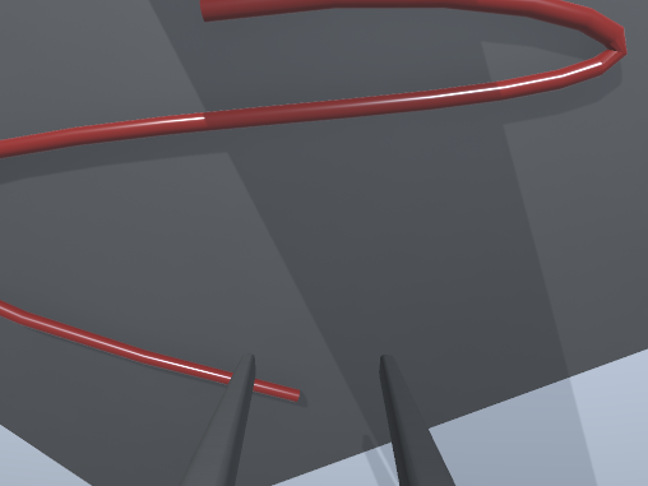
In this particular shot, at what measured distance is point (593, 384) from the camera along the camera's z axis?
0.720ft

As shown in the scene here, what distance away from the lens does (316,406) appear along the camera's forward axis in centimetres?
22.3

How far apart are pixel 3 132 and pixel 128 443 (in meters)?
0.181

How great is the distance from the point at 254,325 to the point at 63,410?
12.7 cm

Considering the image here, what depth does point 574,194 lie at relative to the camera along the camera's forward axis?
0.168m

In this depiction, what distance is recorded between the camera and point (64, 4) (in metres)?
0.134

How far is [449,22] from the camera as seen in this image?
0.139 meters

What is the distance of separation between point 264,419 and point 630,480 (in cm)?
23.8

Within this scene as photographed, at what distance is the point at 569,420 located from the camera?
0.233 m

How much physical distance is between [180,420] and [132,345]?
58 millimetres

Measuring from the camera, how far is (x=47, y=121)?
15.0 cm

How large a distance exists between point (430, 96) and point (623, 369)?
0.181 metres

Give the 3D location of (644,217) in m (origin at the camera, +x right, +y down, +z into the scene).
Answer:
(0.133, -0.010, 0.174)

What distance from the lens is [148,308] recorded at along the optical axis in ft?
0.624

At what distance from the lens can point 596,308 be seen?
0.195 meters

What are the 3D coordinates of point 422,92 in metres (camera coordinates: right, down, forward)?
(0.034, -0.051, 0.145)

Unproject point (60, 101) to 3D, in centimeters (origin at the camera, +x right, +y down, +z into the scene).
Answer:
(-9.5, -5.0, 14.7)
